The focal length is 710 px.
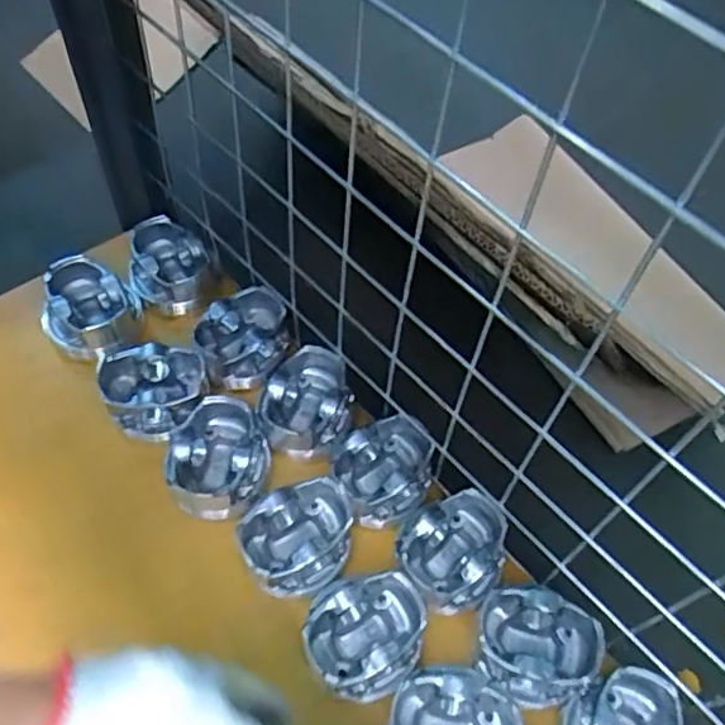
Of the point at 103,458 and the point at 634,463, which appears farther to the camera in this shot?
the point at 103,458

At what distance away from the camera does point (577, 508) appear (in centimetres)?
42.2

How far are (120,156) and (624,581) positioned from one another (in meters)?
0.54

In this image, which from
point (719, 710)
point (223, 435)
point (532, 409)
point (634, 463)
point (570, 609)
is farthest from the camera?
point (223, 435)

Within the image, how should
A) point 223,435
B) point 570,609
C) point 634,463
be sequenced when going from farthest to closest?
1. point 223,435
2. point 570,609
3. point 634,463

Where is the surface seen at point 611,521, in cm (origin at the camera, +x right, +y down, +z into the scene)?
(14.3, 9.1, 40.6)

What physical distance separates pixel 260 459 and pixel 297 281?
0.14 m

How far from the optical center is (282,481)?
1.896ft

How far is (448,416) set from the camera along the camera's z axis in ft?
1.60

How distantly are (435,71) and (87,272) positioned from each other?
16.29 inches

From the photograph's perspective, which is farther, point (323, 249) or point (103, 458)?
point (103, 458)

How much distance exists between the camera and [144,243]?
2.119ft

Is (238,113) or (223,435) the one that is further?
(223,435)

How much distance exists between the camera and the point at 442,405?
48.3 centimetres

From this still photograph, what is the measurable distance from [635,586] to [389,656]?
16.2cm

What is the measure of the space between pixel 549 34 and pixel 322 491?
36.6 centimetres

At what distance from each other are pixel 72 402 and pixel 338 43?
40.5 centimetres

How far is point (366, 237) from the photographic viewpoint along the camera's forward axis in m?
0.43

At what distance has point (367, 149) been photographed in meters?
0.38

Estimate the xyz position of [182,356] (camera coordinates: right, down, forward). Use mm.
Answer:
(-147, -5, 586)

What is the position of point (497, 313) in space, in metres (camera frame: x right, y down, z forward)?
(0.072, -0.026, 0.376)

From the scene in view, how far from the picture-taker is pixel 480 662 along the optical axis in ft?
1.59

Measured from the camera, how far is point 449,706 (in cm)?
46.3
